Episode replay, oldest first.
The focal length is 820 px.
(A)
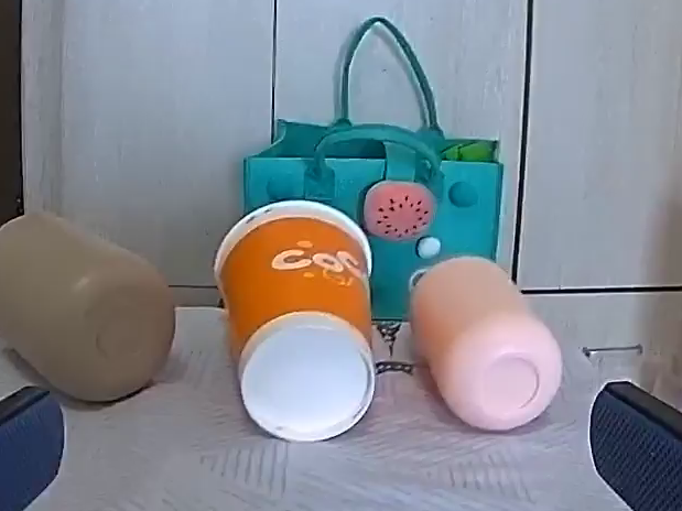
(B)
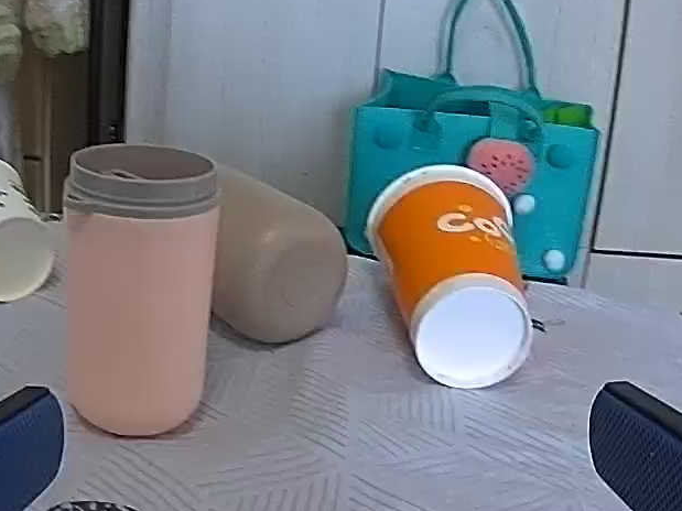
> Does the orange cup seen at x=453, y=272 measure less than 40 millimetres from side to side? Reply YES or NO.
NO.
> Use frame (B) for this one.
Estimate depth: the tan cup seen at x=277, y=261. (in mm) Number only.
407
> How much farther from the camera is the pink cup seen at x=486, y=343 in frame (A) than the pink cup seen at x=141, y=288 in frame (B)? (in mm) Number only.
57
